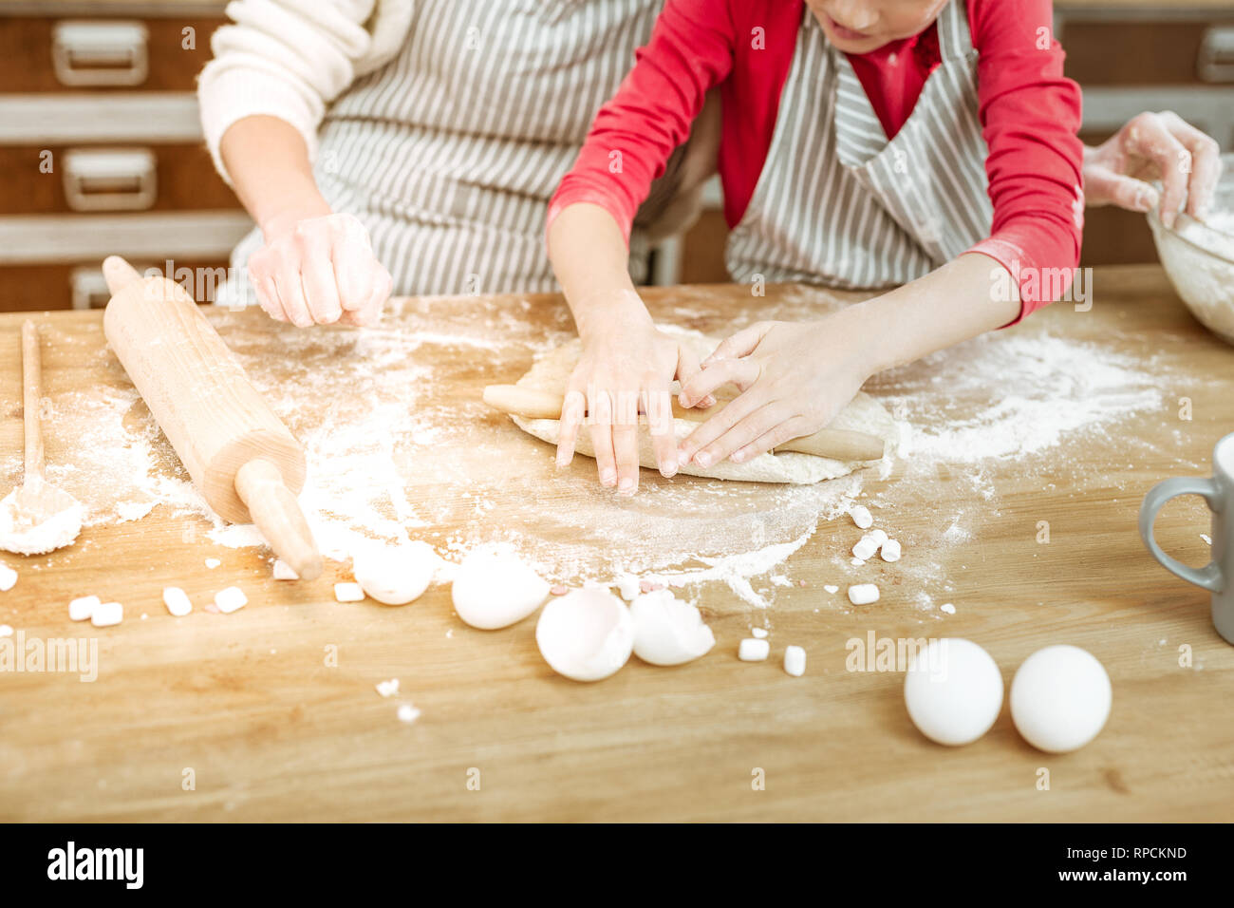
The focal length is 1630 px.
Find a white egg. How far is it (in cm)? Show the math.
Position in the image: (1060, 698)
Edge pixels: (1044, 750), (1076, 646)
Span in pixels = sqrt((1076 - 1044)^2 + (750 - 646)^2) = 109 px
Real span ≈ 5.3 cm
Distance = focal length * real span / span in pixels = 1630 * 5.3 / 109 = 79.3 cm
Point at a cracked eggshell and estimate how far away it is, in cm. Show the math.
Position in the image: (585, 633)
Edge pixels: (535, 639), (633, 629)
Span in pixels = sqrt((633 - 535)^2 + (639 - 629)^2) = 99 px
Real span ≈ 5.0 cm
Distance = focal length * real span / span in pixels = 1630 * 5.0 / 99 = 82.3 cm
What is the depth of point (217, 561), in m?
0.894
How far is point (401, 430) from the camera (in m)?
1.018
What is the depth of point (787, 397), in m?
0.999
